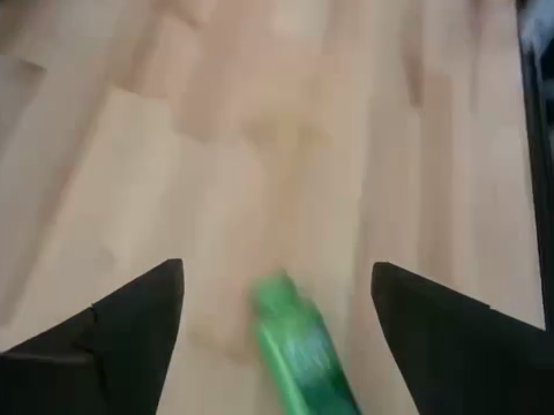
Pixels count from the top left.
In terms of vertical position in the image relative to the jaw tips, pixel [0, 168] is further up.
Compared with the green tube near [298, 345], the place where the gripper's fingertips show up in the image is higher.
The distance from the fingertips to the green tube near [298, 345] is 10 cm.
